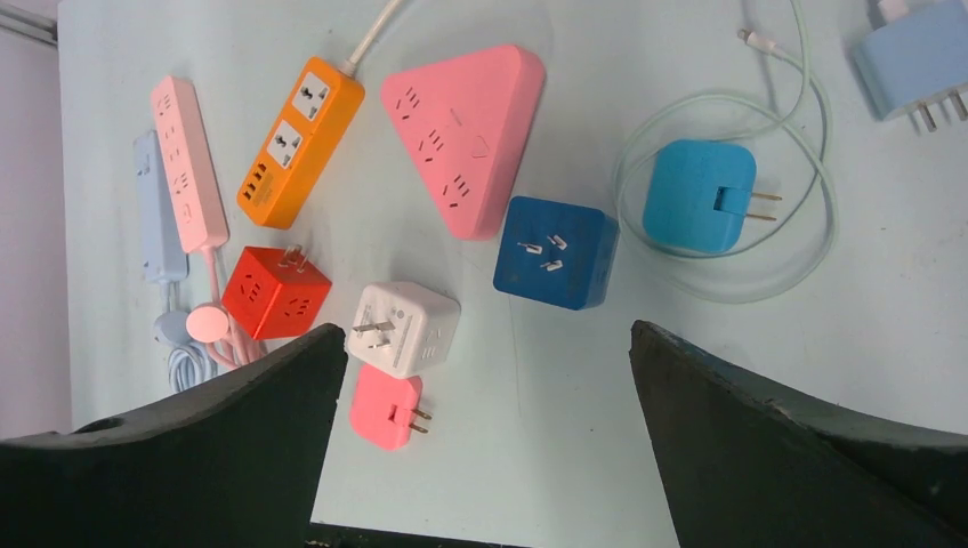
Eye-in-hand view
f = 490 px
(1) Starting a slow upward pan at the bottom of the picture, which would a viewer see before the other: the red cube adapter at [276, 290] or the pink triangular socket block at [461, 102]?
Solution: The red cube adapter.
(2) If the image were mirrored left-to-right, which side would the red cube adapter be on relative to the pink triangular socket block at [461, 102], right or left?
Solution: Right.
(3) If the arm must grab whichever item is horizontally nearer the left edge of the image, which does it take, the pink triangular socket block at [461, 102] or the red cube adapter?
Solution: The red cube adapter.
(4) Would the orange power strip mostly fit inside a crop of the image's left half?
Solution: Yes.
